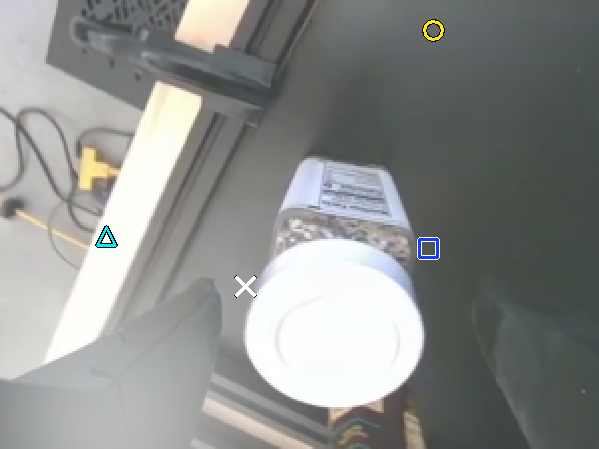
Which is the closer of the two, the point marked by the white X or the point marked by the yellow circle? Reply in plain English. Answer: Between the point marked by the white X and the point marked by the yellow circle, the one closer to the camera is the point marked by the yellow circle.
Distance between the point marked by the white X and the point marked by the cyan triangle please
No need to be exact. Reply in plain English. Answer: Measured point to point, the point marked by the white X and the point marked by the cyan triangle are 8 cm apart.
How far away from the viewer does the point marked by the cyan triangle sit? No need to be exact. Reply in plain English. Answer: The distance between the lens and the point marked by the cyan triangle is 21 cm.
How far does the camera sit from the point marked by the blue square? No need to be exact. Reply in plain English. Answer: The distance from the camera to the point marked by the blue square is 19 cm.
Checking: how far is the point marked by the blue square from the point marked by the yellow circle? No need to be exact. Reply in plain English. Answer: The vector from the point marked by the blue square to the point marked by the yellow circle has a length of 10 cm.
